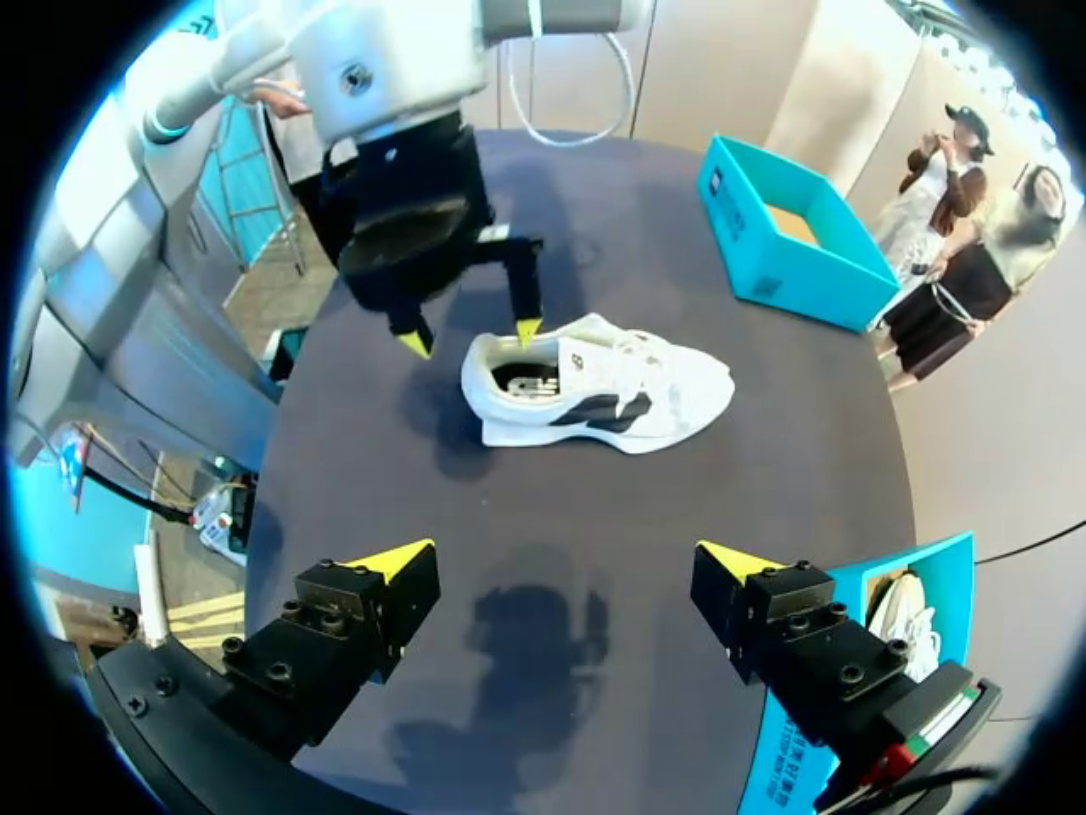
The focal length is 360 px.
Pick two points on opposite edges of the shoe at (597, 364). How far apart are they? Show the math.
Real size ≈ 12.7 cm
Endpoints: (594, 440), (600, 316)
Apparent size = √((600 - 594)² + (440 - 316)²) = 124 px
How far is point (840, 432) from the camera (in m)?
0.412
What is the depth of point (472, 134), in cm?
14.7
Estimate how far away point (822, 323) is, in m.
0.494
